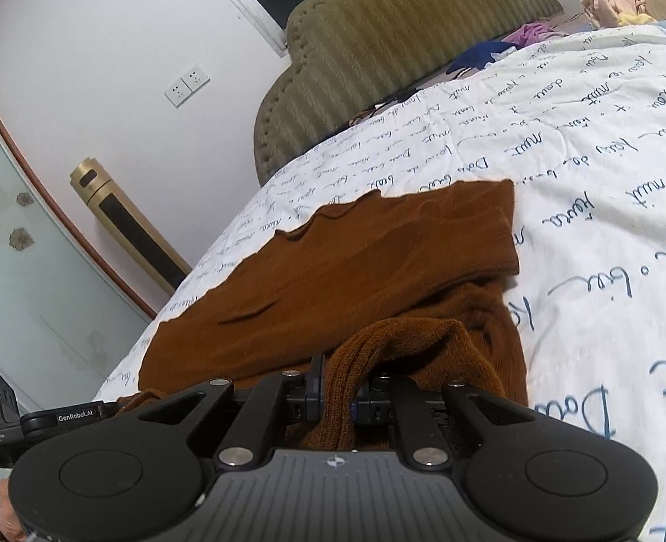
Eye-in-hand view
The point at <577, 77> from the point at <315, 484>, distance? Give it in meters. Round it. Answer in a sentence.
The direct distance between the point at <577, 77> and the point at <315, 484> works out to 0.50 m.
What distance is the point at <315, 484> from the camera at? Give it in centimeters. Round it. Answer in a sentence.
The distance between the lens and the point at <315, 484> is 5 cm.
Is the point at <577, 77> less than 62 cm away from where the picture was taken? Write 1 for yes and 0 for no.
1
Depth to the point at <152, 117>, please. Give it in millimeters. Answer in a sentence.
The point at <152, 117> is at a depth of 1055 mm.
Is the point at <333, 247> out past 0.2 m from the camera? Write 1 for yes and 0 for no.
1
